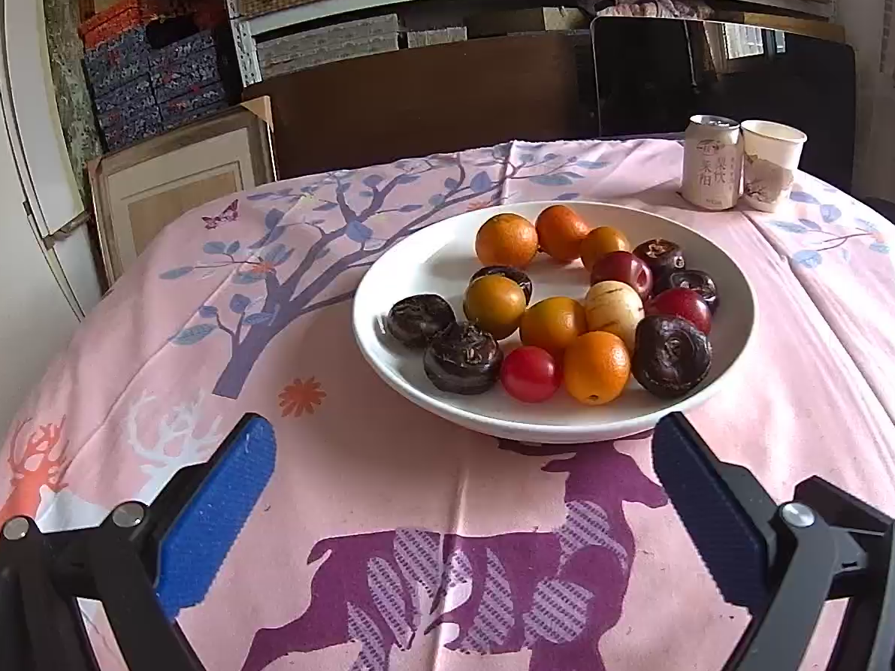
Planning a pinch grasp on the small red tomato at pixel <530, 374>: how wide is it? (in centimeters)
3.0cm
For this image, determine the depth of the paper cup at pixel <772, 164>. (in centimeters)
37.4cm
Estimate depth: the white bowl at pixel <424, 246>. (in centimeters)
36.0cm
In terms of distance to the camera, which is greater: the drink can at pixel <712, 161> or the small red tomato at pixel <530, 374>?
The drink can
